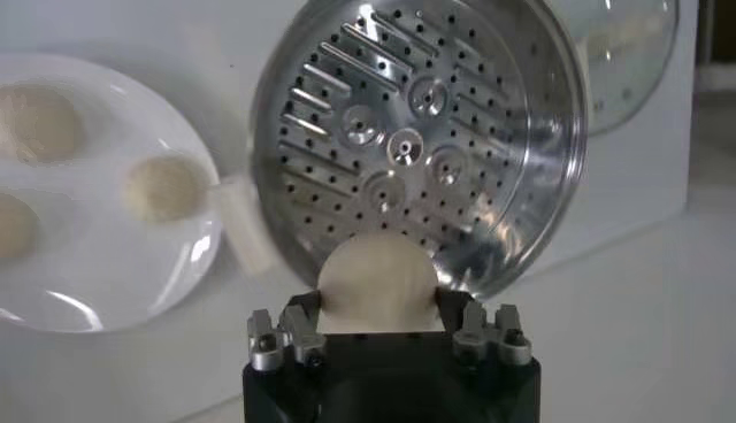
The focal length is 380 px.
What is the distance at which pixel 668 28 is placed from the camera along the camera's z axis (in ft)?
1.967

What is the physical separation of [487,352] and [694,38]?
756 millimetres

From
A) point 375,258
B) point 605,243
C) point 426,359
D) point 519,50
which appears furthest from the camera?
point 605,243

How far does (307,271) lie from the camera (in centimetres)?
32.2

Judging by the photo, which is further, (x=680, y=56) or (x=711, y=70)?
(x=711, y=70)

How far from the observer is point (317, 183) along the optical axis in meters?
0.369

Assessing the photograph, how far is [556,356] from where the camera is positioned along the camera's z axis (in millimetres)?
537

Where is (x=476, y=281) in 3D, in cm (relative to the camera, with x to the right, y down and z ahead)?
(10.8, 6.4, 38.6)

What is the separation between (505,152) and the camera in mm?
408

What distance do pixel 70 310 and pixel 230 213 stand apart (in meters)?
0.328

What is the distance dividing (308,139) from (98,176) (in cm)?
27.6

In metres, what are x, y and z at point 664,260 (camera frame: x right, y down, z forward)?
(0.514, 0.074, 0.656)

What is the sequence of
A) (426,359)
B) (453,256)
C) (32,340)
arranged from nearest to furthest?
(426,359)
(453,256)
(32,340)

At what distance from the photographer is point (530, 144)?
0.402 m

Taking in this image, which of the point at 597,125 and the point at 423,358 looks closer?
the point at 423,358

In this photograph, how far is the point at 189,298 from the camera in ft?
1.688

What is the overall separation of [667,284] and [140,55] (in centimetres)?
80.7

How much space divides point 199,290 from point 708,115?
113.2 cm

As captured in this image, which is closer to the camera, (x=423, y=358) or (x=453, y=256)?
(x=423, y=358)

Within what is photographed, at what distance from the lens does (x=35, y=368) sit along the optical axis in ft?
1.592

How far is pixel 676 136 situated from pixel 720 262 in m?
0.230

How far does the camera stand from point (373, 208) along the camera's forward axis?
1.280ft

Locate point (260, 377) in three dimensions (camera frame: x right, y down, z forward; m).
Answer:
(-0.043, 0.062, 0.146)
